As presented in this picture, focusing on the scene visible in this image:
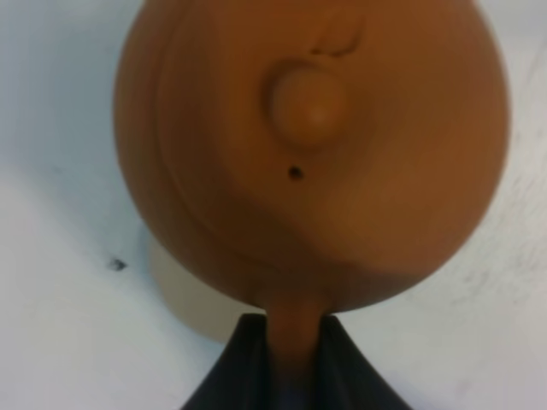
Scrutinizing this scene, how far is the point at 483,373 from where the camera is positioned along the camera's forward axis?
297 millimetres

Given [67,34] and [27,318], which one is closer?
[67,34]

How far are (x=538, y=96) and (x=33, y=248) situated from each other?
0.30 meters

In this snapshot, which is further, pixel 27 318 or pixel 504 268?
pixel 27 318

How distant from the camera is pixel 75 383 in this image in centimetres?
34.7

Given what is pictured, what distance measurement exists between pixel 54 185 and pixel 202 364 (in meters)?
0.14

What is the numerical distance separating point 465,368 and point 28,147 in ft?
0.93

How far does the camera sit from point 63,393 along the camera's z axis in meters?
0.35

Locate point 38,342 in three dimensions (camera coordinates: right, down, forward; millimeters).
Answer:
(-153, 91, 344)

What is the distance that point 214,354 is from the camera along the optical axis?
32.3 centimetres

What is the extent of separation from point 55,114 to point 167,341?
0.495ft

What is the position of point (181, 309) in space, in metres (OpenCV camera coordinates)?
(-0.056, 0.065, 0.318)

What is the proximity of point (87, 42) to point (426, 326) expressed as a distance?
0.805 feet

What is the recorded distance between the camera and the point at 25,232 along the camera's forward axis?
32.3 centimetres

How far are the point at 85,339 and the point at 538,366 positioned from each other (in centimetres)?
27.1

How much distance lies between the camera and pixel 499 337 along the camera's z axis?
0.29 meters

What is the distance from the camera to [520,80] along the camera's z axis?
0.25 m

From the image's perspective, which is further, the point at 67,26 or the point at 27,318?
the point at 27,318

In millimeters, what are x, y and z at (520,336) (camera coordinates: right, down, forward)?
(135, 73, 288)

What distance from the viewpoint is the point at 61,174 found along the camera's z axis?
1.011 ft

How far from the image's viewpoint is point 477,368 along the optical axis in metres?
0.30
